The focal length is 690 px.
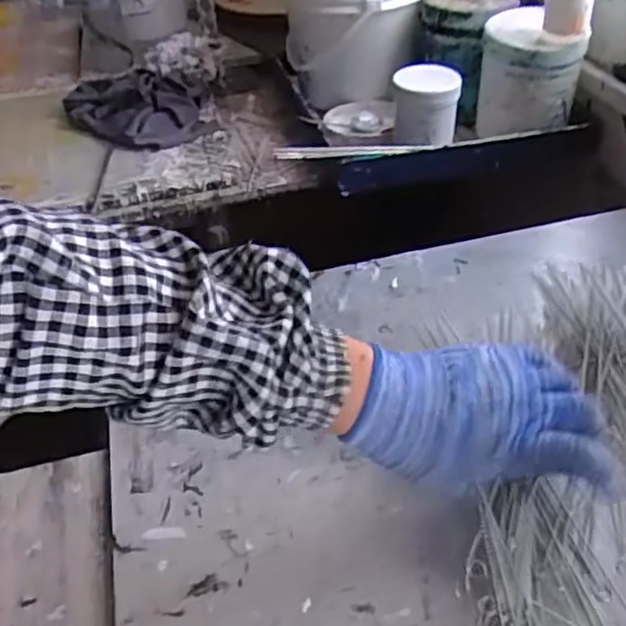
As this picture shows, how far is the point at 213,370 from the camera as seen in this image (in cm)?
35.5

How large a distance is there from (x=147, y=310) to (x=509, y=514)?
246mm

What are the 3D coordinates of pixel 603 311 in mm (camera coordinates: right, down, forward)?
(214, -1, 508)

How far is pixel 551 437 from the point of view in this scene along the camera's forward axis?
0.39 metres

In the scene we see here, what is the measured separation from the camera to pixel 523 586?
391mm

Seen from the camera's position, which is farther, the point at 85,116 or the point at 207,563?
the point at 85,116

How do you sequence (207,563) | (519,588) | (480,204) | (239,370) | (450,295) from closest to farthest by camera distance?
(239,370) → (519,588) → (207,563) → (450,295) → (480,204)

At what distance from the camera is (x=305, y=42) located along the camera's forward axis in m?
0.92

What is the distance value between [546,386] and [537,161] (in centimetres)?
50.6

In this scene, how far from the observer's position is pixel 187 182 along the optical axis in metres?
0.83

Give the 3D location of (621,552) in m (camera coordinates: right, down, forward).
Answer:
(0.184, 0.143, 0.414)

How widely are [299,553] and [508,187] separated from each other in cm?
59.2

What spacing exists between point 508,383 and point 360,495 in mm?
128

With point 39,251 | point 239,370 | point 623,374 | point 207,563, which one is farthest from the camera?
point 623,374

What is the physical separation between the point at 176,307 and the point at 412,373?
0.15 m

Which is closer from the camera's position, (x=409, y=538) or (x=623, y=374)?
(x=409, y=538)

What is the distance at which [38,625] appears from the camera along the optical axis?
16.48 inches

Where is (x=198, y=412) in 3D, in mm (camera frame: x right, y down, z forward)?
(-63, 55, 387)

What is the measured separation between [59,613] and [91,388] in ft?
0.56

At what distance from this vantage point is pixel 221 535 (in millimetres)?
445

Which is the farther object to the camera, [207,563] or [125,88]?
[125,88]

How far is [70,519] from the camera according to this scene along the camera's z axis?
0.47 meters

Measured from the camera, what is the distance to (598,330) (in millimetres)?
507
